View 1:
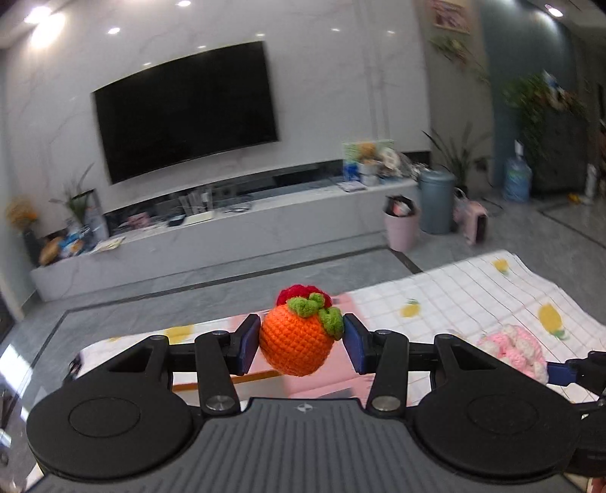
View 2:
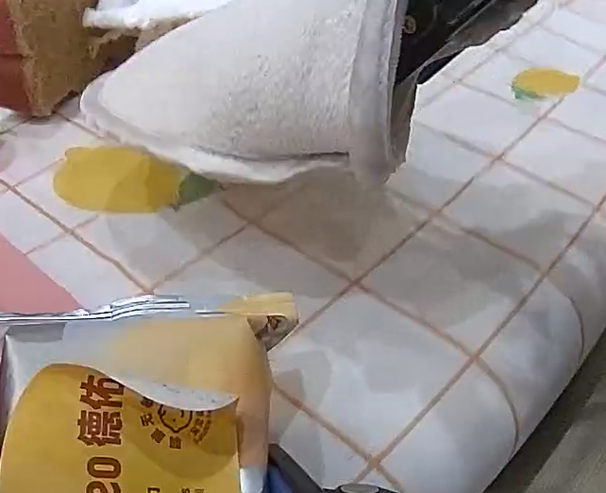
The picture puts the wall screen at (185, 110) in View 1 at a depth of 1.43 m.
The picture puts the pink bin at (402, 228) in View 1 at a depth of 1.48 m.
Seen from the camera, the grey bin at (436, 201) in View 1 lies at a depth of 1.61 m.
